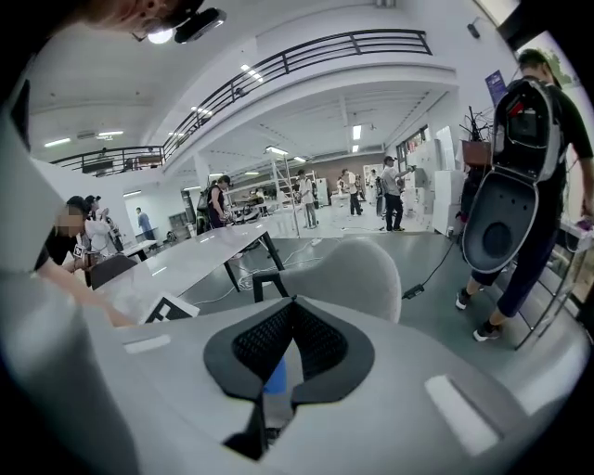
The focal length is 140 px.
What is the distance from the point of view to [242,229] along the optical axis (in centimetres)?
88.1

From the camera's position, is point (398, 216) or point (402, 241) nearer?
point (402, 241)

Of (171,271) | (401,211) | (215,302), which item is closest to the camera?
(171,271)

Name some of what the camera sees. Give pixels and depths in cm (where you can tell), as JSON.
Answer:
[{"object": "dark chair shell", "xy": [515, 186]}, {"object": "table", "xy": [191, 255], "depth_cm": 56.5}]

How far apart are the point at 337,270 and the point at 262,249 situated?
7.798 feet

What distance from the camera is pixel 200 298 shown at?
1426mm

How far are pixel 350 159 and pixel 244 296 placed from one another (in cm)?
589.6

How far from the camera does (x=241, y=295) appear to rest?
1.397m

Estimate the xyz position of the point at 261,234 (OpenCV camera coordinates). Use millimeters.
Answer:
(-181, -2, 701)

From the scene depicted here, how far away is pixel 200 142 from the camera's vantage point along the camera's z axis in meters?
2.577

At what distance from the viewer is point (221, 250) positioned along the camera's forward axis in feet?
1.836

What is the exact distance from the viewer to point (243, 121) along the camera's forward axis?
207.9cm

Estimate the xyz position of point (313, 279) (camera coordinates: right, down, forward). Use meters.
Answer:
(0.054, 0.151, 0.457)

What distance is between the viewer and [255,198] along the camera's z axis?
2837 millimetres

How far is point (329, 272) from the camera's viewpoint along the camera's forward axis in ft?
1.301

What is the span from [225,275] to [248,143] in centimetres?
379.4

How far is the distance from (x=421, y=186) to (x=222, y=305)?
3944mm

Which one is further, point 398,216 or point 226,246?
point 398,216
